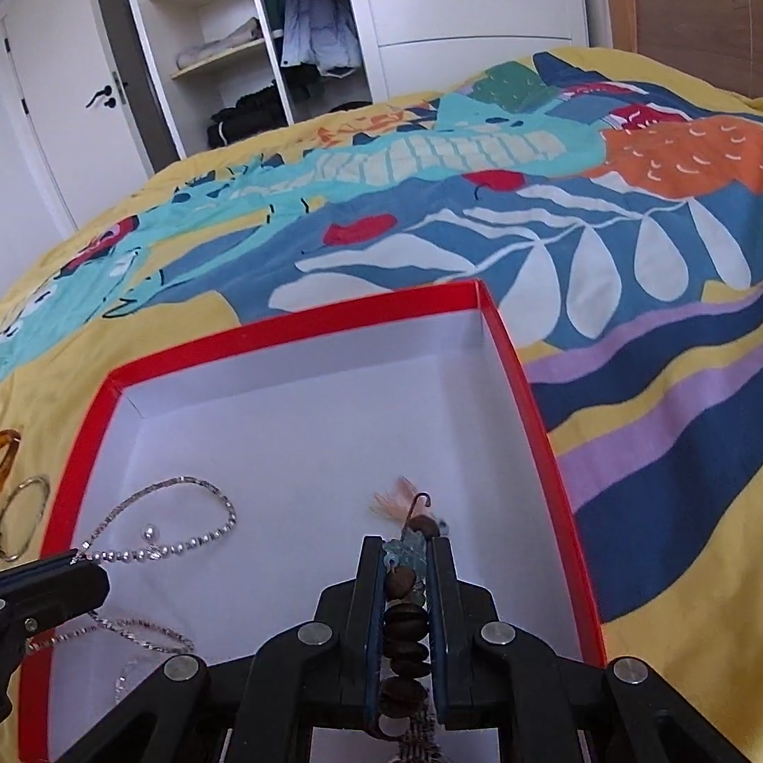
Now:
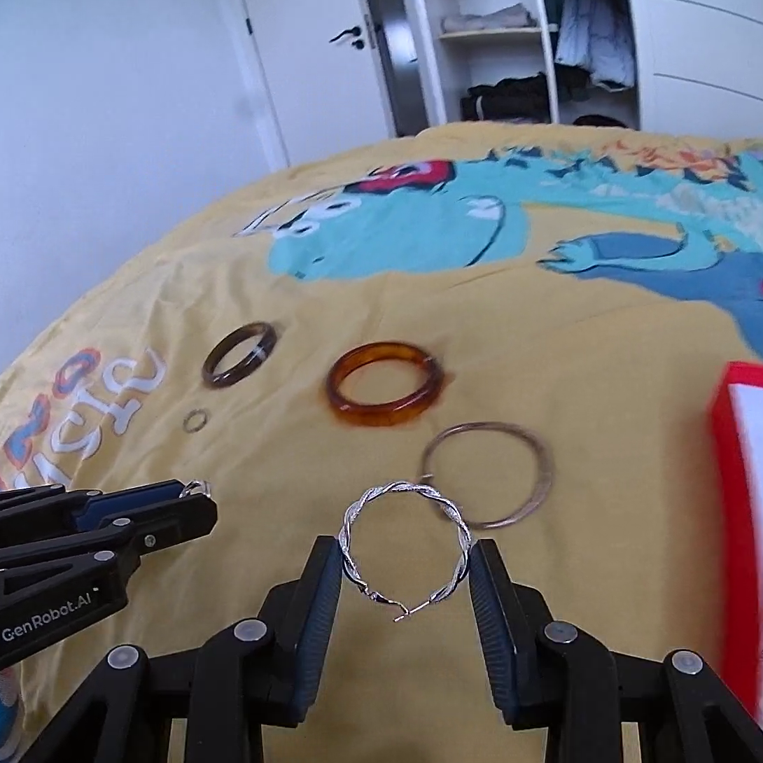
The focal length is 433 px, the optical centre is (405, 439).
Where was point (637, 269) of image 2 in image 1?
[184, 281]
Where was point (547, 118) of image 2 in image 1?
[282, 124]
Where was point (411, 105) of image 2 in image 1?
[165, 150]
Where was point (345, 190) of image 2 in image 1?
[57, 275]
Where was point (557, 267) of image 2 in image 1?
[118, 313]
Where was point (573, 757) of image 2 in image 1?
on the gripper
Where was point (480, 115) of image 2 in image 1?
[224, 140]
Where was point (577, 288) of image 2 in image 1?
[122, 329]
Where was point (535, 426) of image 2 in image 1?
[43, 474]
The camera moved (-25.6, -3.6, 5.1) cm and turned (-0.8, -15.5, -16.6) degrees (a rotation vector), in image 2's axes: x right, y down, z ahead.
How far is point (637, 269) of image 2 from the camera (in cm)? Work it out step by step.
In image 1: (184, 281)
Lens distortion: too large to triangulate
Depth ≈ 31.6 cm
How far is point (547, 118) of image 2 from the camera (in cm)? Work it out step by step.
In image 1: (282, 124)
Lens distortion: too large to triangulate
Depth ≈ 111.1 cm
